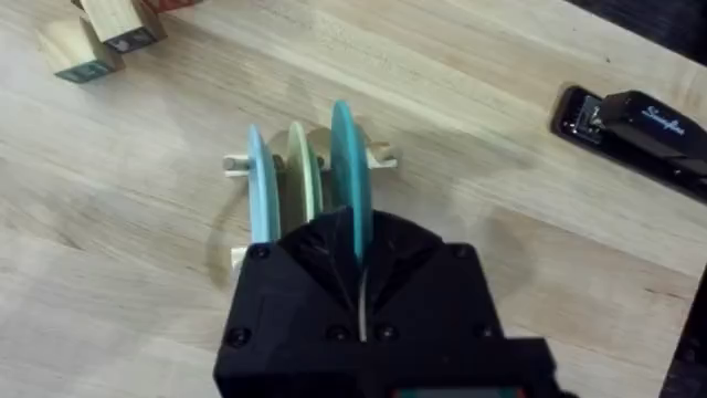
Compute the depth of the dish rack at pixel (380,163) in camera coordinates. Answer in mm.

302 millimeters

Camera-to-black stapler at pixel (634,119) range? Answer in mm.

282 millimeters

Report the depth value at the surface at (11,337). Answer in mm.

288 millimeters

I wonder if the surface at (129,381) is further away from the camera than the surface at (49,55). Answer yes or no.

Yes

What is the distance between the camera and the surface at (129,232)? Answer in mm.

296 millimeters

